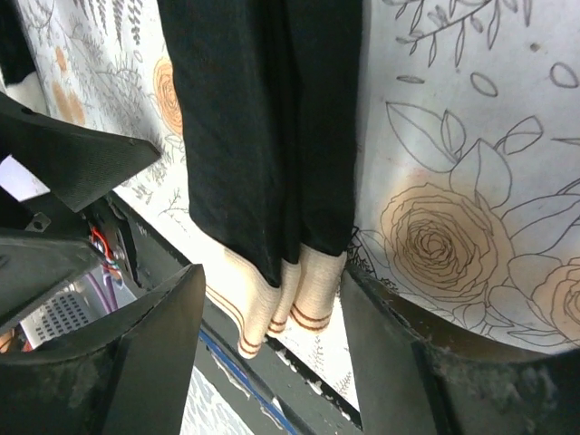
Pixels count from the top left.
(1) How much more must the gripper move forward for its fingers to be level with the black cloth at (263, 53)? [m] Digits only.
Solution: 0.03
